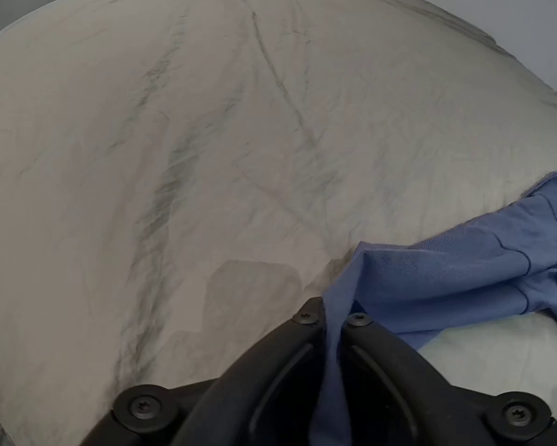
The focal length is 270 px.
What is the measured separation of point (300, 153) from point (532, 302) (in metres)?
0.217

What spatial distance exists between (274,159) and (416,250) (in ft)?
0.366

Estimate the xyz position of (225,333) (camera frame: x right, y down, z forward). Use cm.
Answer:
(-2.8, 5.5, 12.7)

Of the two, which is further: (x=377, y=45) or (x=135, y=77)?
(x=377, y=45)

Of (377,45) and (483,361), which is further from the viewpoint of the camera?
(377,45)

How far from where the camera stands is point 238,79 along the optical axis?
22.5cm

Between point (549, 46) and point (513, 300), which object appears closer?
point (513, 300)

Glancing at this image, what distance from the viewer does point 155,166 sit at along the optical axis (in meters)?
0.168

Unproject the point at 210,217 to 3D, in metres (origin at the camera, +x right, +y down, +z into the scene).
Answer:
(-0.040, -0.002, 0.156)

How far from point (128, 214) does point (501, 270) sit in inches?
9.47

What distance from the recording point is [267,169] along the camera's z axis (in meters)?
0.178

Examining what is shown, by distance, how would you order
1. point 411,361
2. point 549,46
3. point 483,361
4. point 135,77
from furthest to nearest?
point 549,46
point 135,77
point 483,361
point 411,361

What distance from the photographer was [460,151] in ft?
0.724

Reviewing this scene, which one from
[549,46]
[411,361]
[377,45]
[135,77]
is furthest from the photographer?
[549,46]

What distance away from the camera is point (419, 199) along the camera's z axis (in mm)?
181

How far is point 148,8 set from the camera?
0.300 m

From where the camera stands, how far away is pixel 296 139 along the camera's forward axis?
0.639 feet

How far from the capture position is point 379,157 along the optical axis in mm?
198

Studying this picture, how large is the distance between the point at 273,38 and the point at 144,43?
16.1 cm

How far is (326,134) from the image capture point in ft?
0.664

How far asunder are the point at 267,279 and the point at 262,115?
0.131 metres

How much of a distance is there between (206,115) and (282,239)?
11.8cm

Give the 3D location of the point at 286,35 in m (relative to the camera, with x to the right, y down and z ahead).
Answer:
(0.000, -0.242, 0.289)
